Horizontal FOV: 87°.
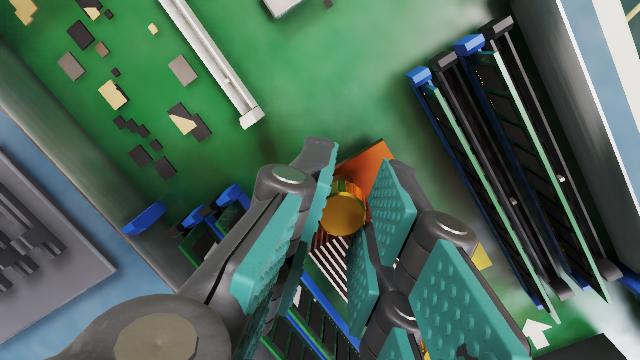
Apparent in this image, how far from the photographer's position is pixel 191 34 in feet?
0.51

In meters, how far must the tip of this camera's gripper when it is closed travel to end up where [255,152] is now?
0.07

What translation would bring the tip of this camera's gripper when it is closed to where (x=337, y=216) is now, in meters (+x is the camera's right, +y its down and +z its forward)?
(-0.001, -0.002, 0.007)

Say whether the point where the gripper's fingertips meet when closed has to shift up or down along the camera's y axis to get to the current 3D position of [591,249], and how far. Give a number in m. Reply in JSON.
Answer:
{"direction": "down", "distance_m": 0.021}

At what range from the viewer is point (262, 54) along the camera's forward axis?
16.1 centimetres

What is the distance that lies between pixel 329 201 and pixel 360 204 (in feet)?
0.04

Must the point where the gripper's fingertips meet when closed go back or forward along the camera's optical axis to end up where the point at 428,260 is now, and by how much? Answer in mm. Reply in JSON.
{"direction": "back", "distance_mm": 44}

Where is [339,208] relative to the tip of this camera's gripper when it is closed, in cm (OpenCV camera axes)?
(0.0, -0.5, 0.5)

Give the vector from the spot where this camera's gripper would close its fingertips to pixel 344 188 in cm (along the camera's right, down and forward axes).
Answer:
(0.2, -1.3, 0.7)

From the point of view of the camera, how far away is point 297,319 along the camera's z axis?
0.573 feet

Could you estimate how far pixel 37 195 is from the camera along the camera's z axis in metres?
0.20

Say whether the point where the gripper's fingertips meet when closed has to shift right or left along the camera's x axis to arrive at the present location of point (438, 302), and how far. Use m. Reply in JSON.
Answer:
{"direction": "right", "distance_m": 0.018}

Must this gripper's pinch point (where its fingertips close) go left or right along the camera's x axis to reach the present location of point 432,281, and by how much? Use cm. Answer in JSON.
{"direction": "right", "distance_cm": 1.8}

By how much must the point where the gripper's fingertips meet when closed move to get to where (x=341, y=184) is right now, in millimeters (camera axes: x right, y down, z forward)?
(1, -15, 11)

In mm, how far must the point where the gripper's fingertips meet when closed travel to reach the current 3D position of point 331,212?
8

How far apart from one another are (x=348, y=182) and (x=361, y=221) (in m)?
0.02

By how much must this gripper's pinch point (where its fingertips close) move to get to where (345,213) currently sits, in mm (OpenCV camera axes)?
(2, -3, 6)

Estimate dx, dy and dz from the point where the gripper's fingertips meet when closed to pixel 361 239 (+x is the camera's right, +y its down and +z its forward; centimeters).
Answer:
(0.8, 0.7, 0.5)

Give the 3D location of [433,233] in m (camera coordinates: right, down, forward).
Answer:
(0.029, 0.014, 0.085)

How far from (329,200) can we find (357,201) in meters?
0.01
